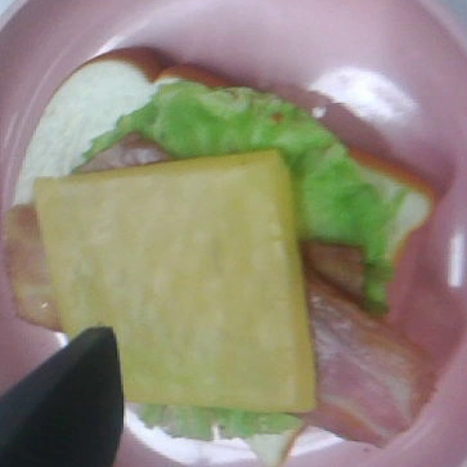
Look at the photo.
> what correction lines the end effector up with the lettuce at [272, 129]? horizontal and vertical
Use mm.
6 left; 22 up
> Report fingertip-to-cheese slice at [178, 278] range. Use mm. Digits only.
87
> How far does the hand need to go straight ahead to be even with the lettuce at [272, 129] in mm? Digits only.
87
